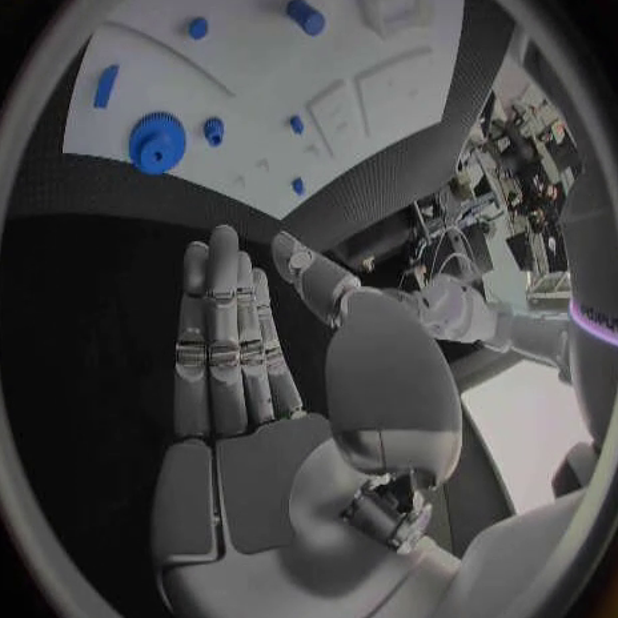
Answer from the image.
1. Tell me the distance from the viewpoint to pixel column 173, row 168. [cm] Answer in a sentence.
Measured from the camera, pixel column 173, row 168 is 15.9 cm away.
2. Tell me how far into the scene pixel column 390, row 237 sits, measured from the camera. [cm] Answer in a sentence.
Pixel column 390, row 237 is at a depth of 135.6 cm.
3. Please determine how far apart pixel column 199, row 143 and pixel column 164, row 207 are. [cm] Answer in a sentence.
The estimated distance from pixel column 164, row 207 to pixel column 199, row 143 is 11.1 cm.
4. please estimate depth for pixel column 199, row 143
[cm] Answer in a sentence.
The distance from the camera to pixel column 199, row 143 is 15.2 cm.
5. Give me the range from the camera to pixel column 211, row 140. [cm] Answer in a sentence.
From where the picture was taken, pixel column 211, row 140 is about 13.7 cm away.
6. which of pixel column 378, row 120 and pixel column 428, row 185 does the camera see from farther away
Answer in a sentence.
Seen from the camera, of pixel column 378, row 120 and pixel column 428, row 185 the further one is pixel column 428, row 185.
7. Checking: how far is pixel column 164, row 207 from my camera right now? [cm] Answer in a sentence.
The range from the camera to pixel column 164, row 207 is 20.5 cm.
